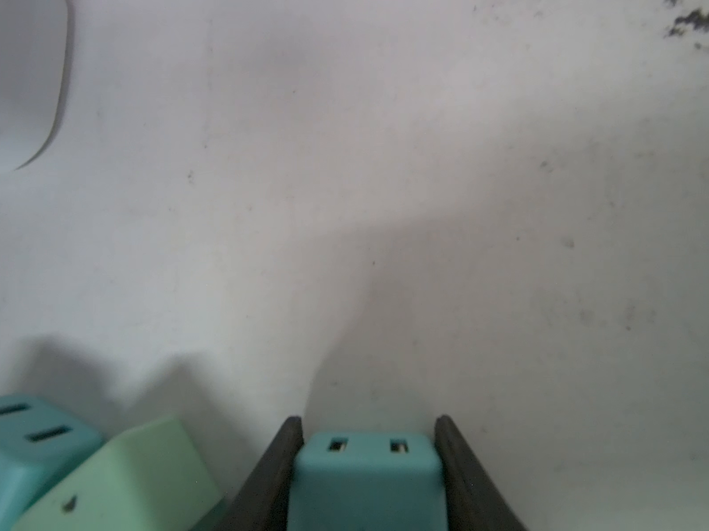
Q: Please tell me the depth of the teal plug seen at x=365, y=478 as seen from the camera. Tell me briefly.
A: Looks like 0.076 m.
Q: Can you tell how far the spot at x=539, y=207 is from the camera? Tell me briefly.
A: 0.106 m, roughly.
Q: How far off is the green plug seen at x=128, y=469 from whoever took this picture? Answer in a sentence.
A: The camera is 0.087 m from the green plug seen at x=128, y=469.
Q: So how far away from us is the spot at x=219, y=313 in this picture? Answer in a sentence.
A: It's roughly 0.114 m from the lens.
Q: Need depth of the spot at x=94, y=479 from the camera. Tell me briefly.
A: Somewhere near 0.088 m.
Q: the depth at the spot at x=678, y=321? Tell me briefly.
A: 0.094 m, roughly.
